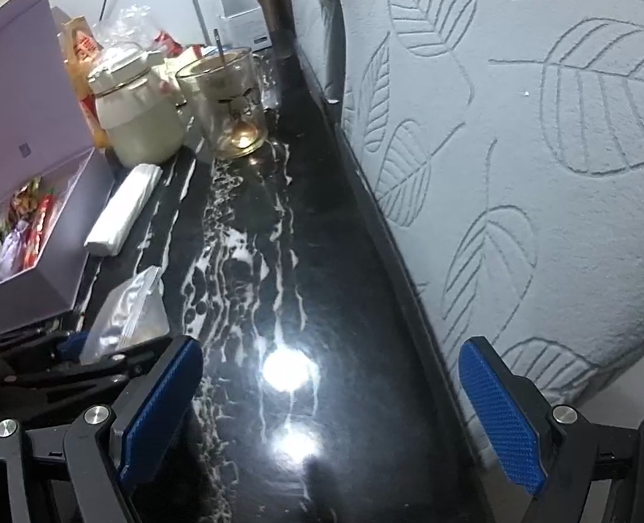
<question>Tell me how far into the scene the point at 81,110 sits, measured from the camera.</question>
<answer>Roughly 14 inches from the viewpoint.</answer>
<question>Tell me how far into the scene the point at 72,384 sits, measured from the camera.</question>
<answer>Roughly 5 inches from the viewpoint.</answer>
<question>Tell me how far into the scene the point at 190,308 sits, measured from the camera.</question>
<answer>Roughly 10 inches from the viewpoint.</answer>
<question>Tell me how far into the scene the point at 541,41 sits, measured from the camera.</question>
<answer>Roughly 6 inches from the viewpoint.</answer>
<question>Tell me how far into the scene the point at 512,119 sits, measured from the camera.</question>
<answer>Roughly 7 inches from the viewpoint.</answer>
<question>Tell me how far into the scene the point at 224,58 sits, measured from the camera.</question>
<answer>Roughly 14 inches from the viewpoint.</answer>
